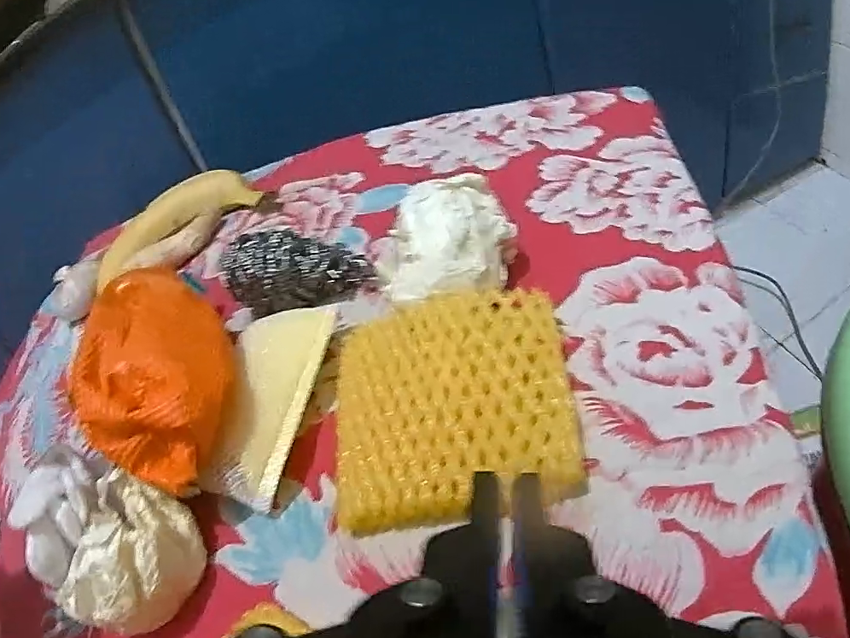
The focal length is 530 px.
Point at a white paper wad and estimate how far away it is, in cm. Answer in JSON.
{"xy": [453, 245], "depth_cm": 19.3}
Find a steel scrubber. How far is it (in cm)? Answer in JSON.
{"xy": [291, 279], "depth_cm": 22.9}
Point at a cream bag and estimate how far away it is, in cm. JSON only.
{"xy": [125, 565], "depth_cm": 12.8}
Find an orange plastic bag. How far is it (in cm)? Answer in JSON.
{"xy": [150, 377], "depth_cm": 14.8}
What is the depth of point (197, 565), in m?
0.15
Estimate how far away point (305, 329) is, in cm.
20.6
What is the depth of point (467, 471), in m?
0.16
